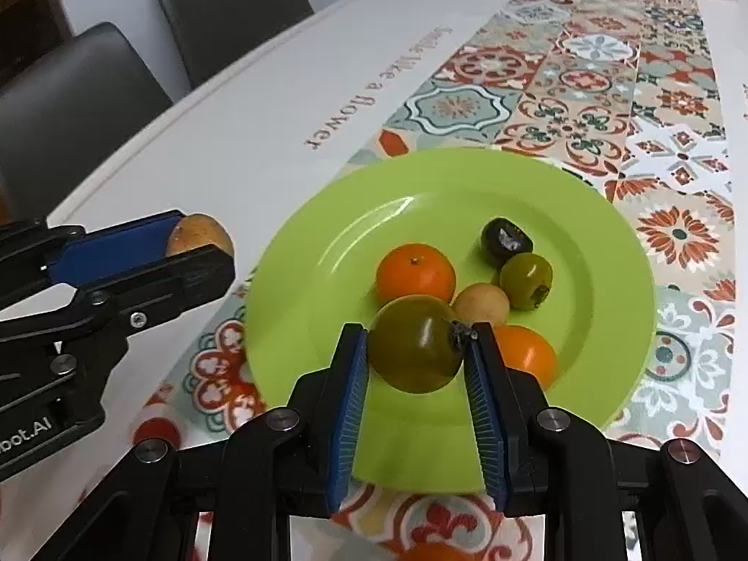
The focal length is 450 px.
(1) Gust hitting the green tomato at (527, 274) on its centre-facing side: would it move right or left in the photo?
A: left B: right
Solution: B
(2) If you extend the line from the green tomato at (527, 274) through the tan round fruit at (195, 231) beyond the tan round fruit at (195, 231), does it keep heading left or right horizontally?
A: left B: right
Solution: A
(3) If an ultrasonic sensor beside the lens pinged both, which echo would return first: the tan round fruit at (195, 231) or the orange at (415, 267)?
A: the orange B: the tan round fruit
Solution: B
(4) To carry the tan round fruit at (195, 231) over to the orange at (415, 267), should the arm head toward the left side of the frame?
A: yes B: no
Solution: B
